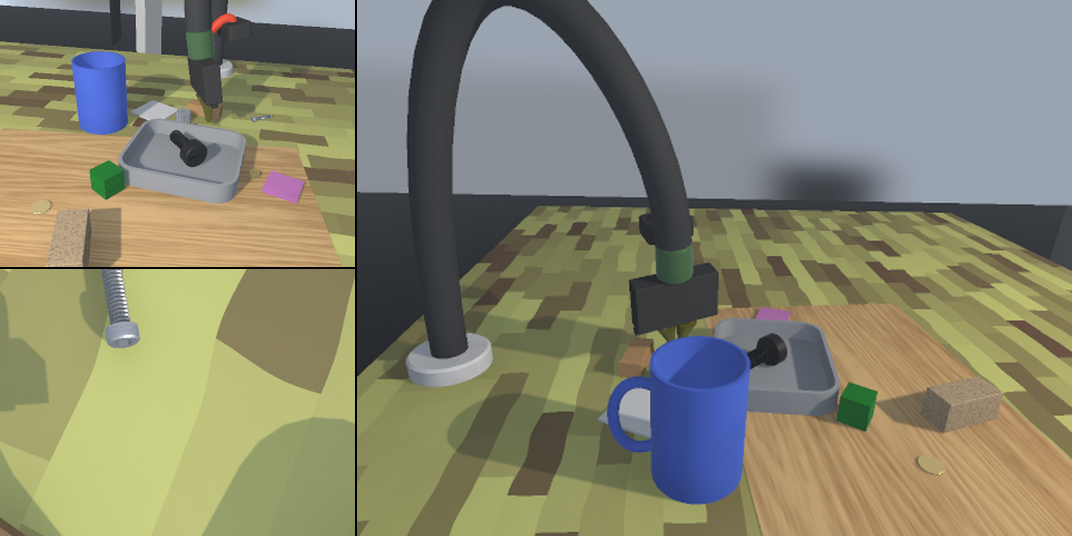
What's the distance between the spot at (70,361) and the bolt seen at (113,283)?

2.5 cm

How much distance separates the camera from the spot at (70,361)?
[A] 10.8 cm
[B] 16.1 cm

B

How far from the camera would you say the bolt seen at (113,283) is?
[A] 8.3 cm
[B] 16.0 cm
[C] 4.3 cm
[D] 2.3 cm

B

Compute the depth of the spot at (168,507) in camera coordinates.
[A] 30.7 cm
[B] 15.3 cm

B

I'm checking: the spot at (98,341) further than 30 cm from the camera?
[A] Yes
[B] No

B

